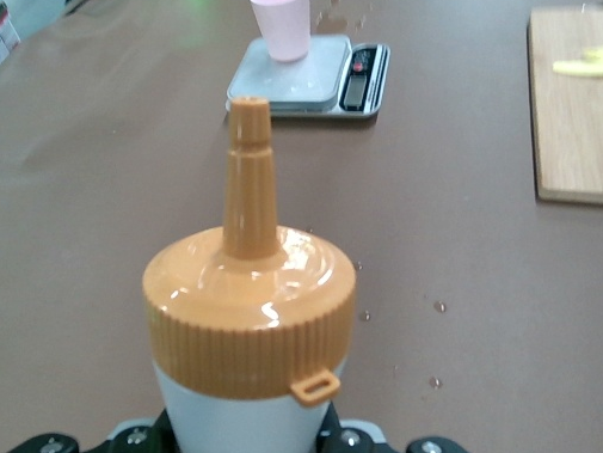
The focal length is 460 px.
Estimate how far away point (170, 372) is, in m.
0.101
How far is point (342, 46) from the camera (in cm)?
62.5
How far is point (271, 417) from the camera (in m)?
0.100
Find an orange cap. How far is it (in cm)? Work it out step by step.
Location: (250, 297)
Endpoints: (239, 398), (267, 102)
Size in the image = √((267 - 239)² + (398 - 102)²) = 297 px
True size ≈ 6.1 cm
Distance from the camera = focal length × true size / size in the image = 460 × 6.1 / 297 = 9.4 cm
